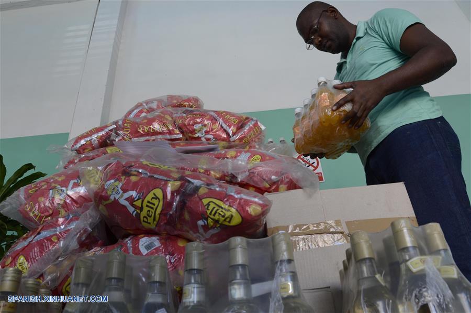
Input: The plastic packaging at pixel <172, 129> to the plastic bottle pack at pixel <325, 123>, how far?
Output: 52cm
Input: what depth is the bundled snack bag at pixel <172, 202> at
Output: 124cm
Input: Looking at this photo, what's the depth of the glass bottle with gold cap at pixel <193, 280>?
Output: 101cm
Input: Work out how far the cardboard box at pixel <332, 231> is from the bundled snack bag at pixel <172, 202>.
Output: 39cm
Input: Give the depth of pixel <330, 101> relative to the camera.
Output: 144cm
Input: If you measured straight from the glass bottle with gold cap at pixel <193, 280> to pixel <137, 267> with a ruler, what would you get?
Output: 13cm
